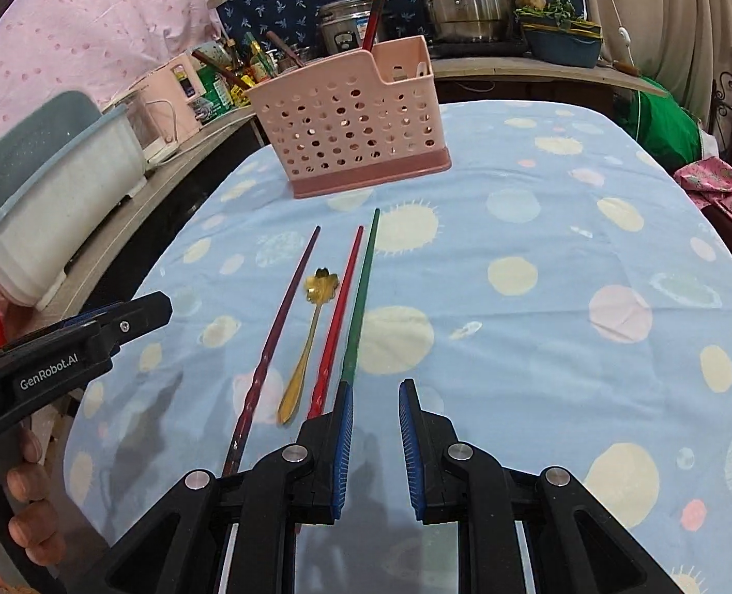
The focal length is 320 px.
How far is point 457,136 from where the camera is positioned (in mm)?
364

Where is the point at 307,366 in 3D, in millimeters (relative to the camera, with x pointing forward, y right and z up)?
(200, -37, -45)

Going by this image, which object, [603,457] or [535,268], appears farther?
[535,268]

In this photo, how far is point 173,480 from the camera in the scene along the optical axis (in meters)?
0.167

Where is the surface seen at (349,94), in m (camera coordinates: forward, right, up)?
(0.258, -0.017, 0.191)

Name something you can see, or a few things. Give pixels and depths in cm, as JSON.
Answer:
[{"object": "green chopstick", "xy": [360, 296], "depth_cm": 22.6}, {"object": "gold spoon", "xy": [296, 389], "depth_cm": 18.8}, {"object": "red chopstick", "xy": [336, 317], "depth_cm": 21.8}]

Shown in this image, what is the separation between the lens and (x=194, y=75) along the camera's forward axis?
0.610 meters

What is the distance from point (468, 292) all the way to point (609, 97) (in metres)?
0.889

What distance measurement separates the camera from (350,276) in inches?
9.51

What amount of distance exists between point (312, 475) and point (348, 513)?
0.290 ft

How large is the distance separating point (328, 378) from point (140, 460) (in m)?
0.176

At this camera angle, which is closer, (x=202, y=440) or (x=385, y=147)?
(x=202, y=440)

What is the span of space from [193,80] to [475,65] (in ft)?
2.355

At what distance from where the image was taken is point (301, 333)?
220 millimetres

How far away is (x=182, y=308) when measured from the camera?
288 mm

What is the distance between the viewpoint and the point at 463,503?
61 mm

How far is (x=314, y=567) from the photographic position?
0.116 m

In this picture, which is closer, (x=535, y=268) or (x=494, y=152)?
(x=535, y=268)
